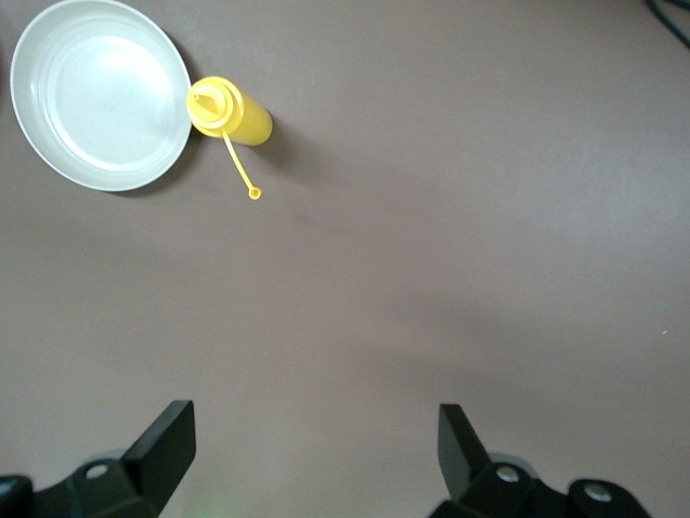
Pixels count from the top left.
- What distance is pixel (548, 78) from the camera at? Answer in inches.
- 18.3in, roughly.
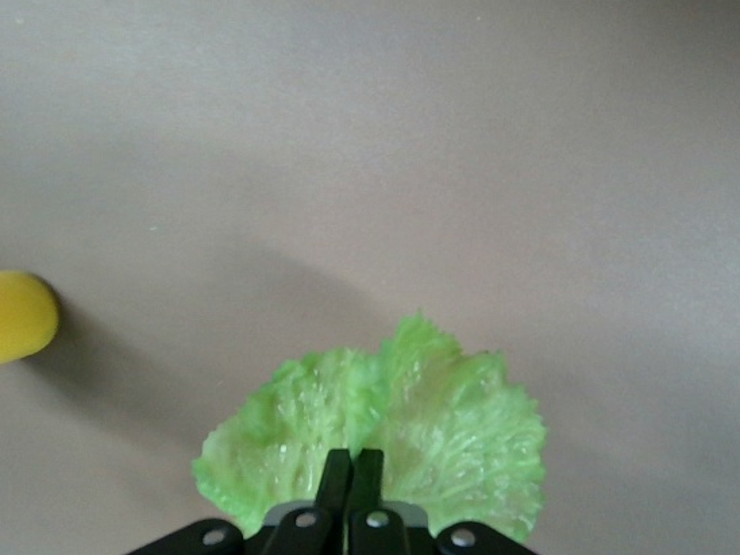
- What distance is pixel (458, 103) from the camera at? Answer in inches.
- 9.8in, roughly.
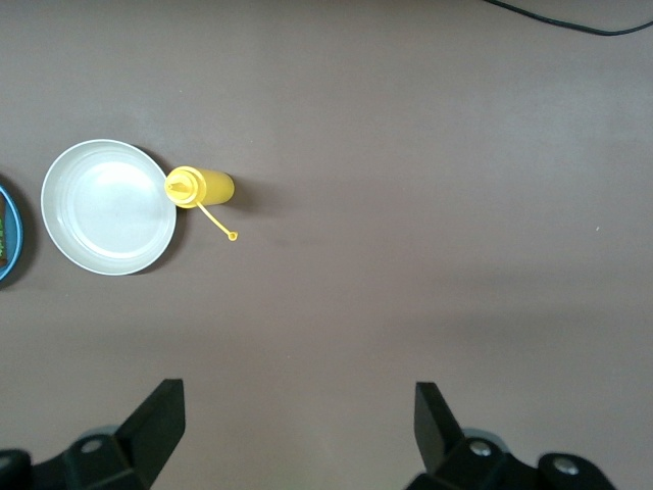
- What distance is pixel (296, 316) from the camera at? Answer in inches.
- 24.4in, roughly.
